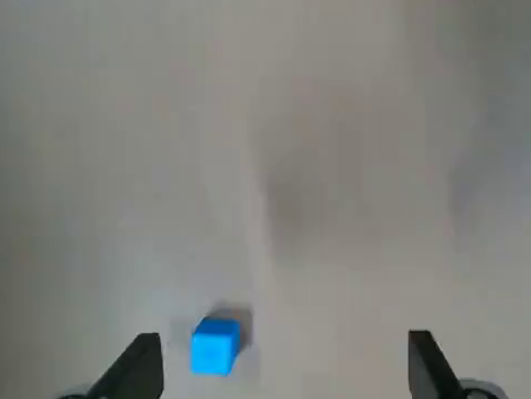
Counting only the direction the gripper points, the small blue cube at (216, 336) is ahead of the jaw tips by 1.9 in.
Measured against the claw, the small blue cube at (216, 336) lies left.
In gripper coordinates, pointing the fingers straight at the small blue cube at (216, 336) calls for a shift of 1.5 in left and 1.0 in down.
